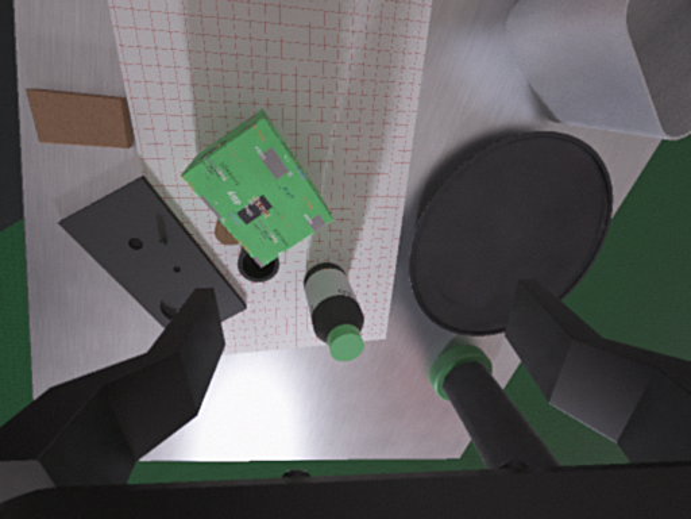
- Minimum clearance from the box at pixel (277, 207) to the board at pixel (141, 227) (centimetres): 5
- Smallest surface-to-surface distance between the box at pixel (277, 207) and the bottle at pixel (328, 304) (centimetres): 6
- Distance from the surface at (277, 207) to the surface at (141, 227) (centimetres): 14
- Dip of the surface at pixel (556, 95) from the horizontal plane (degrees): 90
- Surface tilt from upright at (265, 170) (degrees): 90
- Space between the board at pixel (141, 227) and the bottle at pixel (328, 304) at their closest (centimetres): 6
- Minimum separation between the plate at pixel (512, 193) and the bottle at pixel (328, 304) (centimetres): 7
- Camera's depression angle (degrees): 60
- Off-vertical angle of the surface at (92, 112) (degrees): 90
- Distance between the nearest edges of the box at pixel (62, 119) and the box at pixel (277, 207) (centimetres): 5
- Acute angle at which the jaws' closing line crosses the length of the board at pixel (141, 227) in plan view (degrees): 65
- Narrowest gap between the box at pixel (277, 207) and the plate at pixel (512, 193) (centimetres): 11
